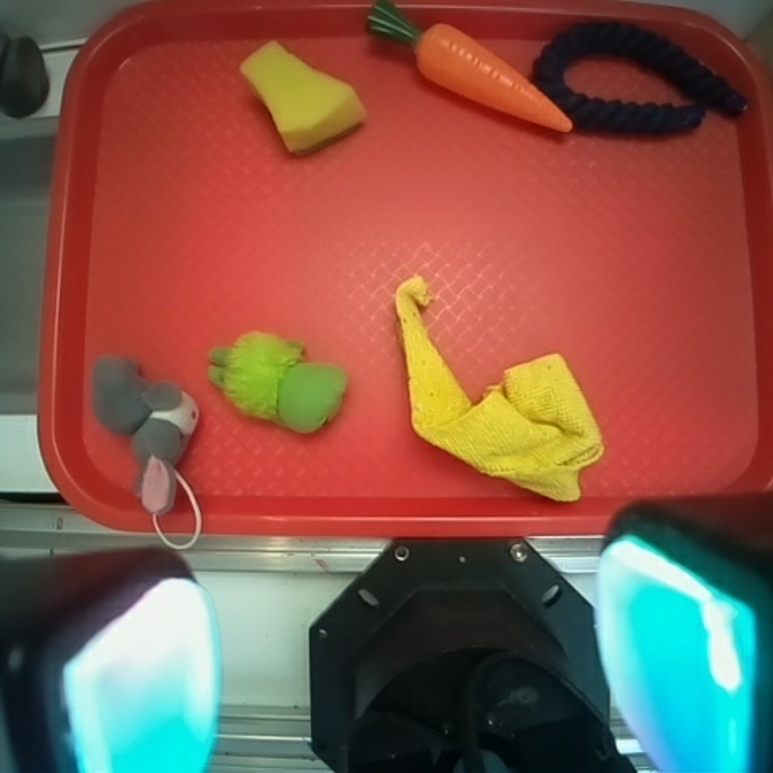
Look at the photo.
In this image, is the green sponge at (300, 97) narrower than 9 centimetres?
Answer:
Yes
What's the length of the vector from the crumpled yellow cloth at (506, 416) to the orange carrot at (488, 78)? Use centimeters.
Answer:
Approximately 18.9 centimetres
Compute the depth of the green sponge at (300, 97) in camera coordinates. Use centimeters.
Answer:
Approximately 28.4 centimetres
